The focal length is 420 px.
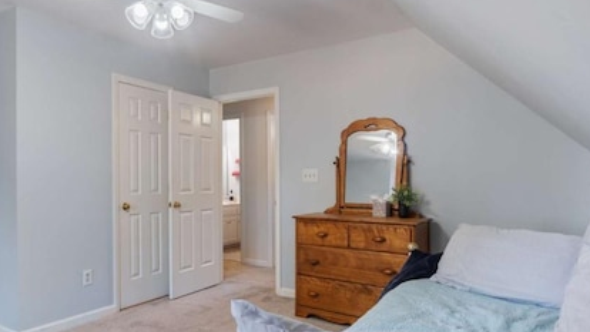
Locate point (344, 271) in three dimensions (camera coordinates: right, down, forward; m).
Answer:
(0.35, 0.78, 3.14)

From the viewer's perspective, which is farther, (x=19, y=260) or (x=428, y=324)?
(x=19, y=260)

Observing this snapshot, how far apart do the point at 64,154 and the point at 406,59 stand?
9.04 feet

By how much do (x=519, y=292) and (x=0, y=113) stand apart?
3.29 m

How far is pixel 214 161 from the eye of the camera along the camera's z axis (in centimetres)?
435

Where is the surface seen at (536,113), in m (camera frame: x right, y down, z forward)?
(1.62, -0.35, 3.11)

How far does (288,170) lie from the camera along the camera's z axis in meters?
4.00

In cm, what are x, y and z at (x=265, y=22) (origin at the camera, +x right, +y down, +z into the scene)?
(-23, -105, 311)

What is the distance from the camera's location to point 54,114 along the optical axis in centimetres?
291

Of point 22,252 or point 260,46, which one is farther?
point 260,46

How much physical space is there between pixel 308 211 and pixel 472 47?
1.99 m

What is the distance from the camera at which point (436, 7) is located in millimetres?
2069

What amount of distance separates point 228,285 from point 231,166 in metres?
3.42

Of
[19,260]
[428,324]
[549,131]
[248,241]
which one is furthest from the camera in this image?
[248,241]

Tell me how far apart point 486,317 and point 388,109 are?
2166 millimetres

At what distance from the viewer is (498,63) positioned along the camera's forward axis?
2355 mm

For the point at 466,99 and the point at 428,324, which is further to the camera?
the point at 466,99

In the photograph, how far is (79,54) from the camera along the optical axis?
3.10 meters

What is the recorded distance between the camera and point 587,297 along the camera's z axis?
4.13ft

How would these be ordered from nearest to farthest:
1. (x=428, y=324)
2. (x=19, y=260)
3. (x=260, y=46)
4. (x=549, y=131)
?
(x=428, y=324), (x=19, y=260), (x=549, y=131), (x=260, y=46)

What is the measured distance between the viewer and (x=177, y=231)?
3.84m

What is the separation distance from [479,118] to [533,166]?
0.48m

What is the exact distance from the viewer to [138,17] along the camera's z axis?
2.13 metres
